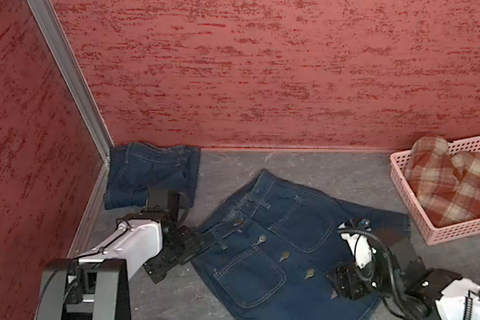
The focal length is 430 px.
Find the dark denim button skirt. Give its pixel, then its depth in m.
(129, 162), 1.135 m
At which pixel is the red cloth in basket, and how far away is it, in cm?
(439, 180), 107.0 cm
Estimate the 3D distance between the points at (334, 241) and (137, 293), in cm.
46.7
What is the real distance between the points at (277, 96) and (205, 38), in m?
0.234
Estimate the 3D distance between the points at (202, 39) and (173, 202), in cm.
41.5
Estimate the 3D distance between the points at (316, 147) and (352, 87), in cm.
23.7
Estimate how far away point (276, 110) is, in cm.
115.7
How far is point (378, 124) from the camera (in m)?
1.201
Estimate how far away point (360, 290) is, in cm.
78.9
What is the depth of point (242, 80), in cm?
108.6
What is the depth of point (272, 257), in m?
1.007
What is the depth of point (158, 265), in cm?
87.6
